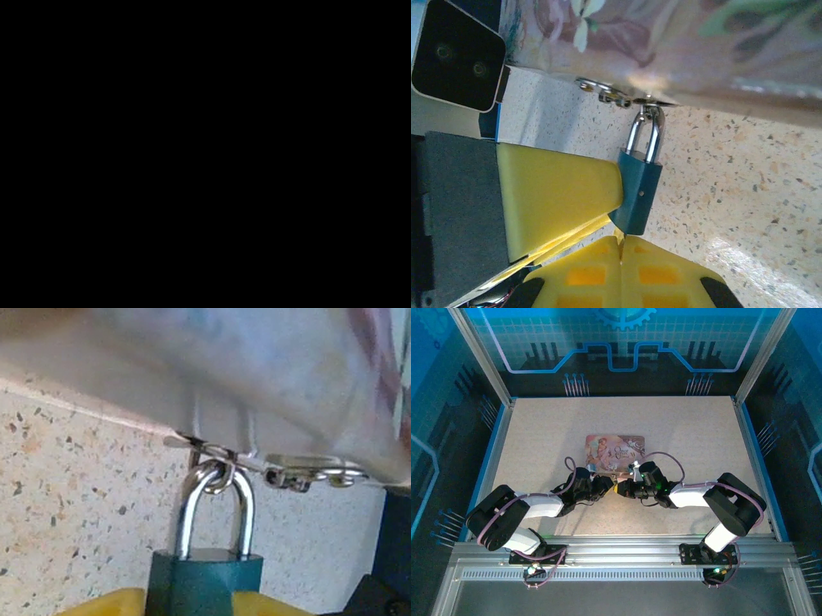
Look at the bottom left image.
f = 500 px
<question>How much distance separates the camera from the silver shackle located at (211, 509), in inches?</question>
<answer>9 in</answer>
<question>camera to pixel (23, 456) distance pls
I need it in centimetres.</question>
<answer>12 cm</answer>
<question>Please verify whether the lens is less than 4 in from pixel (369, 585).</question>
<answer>no</answer>
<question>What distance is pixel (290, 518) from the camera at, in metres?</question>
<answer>0.32 m</answer>
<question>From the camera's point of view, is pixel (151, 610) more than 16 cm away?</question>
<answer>no</answer>
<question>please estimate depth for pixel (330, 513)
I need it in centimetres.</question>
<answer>41 cm</answer>
